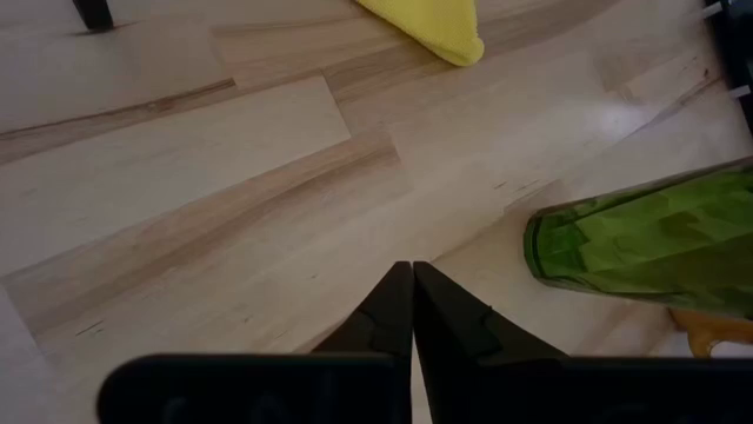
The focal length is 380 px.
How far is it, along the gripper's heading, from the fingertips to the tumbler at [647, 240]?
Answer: Around 0.094 m to go.
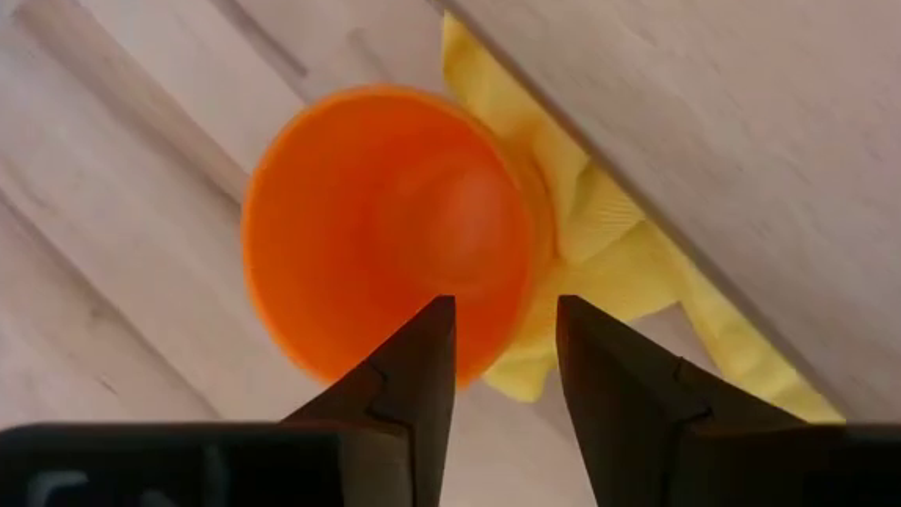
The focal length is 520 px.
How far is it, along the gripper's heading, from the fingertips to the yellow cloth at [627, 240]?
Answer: Around 0.086 m to go.
